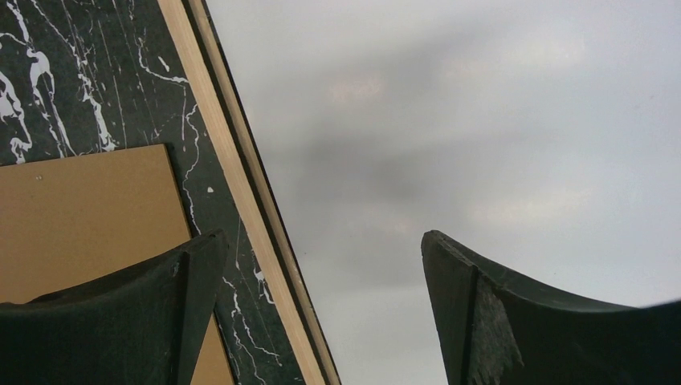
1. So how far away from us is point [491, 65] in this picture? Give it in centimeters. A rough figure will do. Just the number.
19
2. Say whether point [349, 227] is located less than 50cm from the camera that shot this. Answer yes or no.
Yes.
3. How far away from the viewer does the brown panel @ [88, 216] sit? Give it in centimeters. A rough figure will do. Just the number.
28
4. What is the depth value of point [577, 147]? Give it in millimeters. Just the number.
198
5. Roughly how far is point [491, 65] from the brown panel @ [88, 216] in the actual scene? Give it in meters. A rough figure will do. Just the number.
0.31
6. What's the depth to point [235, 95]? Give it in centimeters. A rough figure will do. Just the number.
22
